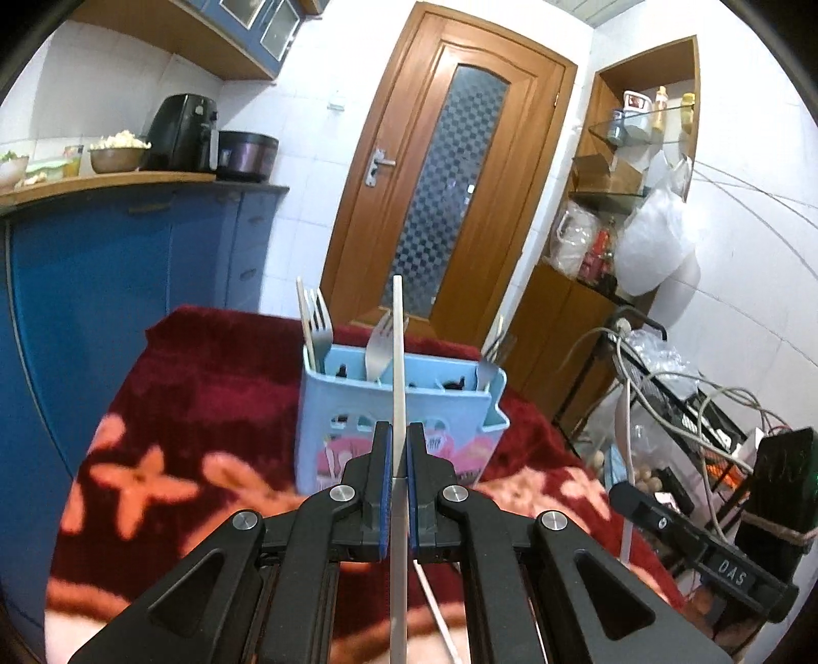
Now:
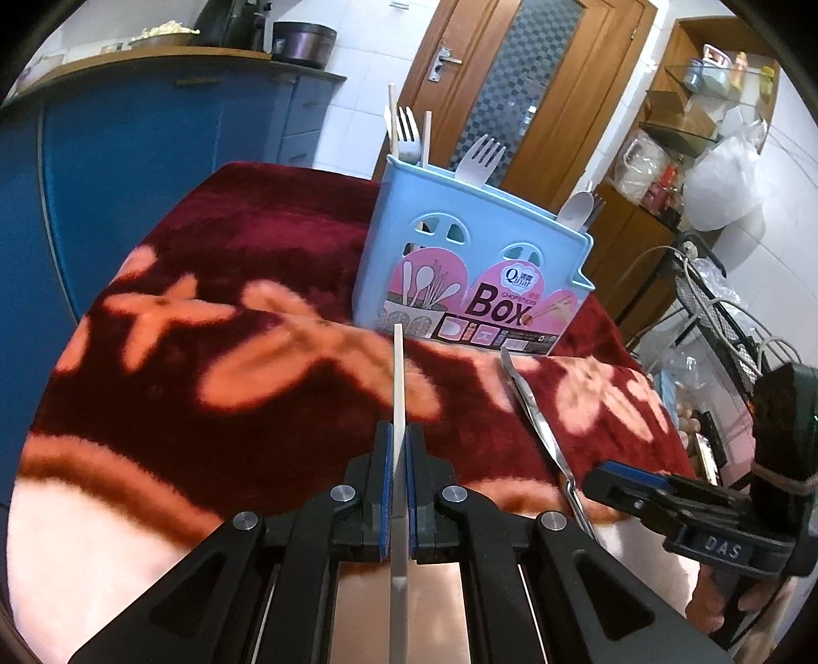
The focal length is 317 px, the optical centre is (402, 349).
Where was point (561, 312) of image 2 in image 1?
[479, 454]
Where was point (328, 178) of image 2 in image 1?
[270, 323]
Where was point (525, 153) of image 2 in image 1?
[463, 245]
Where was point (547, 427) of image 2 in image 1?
hidden
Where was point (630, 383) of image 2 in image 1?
[565, 484]
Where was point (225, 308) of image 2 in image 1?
[191, 485]
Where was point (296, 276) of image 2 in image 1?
[245, 446]
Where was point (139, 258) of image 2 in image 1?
[111, 427]
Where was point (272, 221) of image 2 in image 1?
[219, 387]
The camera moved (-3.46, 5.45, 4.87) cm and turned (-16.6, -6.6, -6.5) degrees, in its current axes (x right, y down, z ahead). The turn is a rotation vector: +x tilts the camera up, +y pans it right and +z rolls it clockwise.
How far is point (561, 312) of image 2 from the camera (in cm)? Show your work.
Match in image 1: (479, 454)
Lens distortion: too large to triangulate
Depth ≈ 23.8 cm
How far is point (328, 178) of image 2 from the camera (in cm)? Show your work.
Match in image 1: (270, 323)
Lens distortion: too large to triangulate
Depth ≈ 40.0 cm
